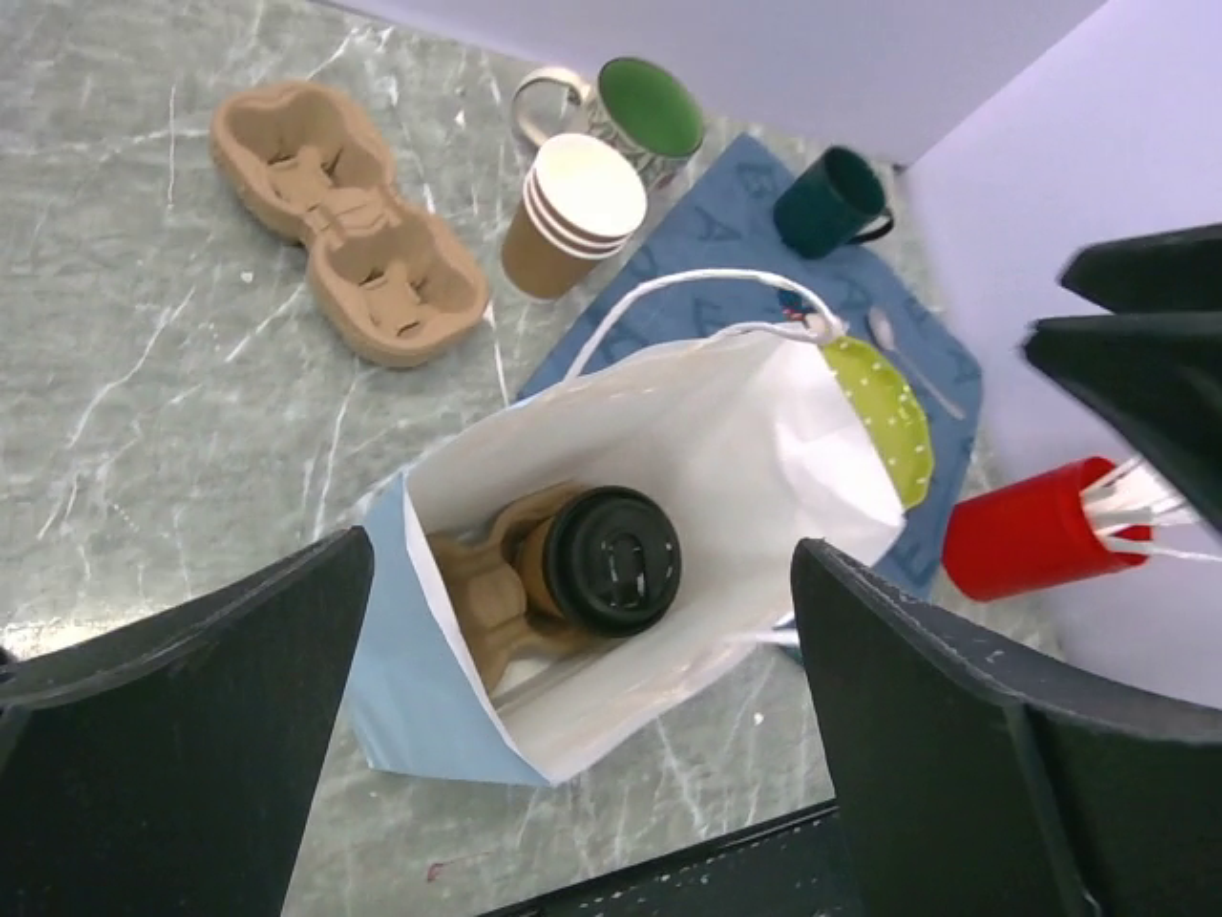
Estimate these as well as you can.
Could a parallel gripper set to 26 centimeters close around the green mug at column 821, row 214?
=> yes
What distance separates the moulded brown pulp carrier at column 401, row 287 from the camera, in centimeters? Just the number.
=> 54.7
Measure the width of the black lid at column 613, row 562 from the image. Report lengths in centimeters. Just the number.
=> 8.2
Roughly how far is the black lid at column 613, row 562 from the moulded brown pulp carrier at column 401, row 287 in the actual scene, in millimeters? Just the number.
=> 269
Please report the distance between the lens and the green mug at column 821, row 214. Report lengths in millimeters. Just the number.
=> 764
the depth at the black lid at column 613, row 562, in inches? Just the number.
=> 16.9
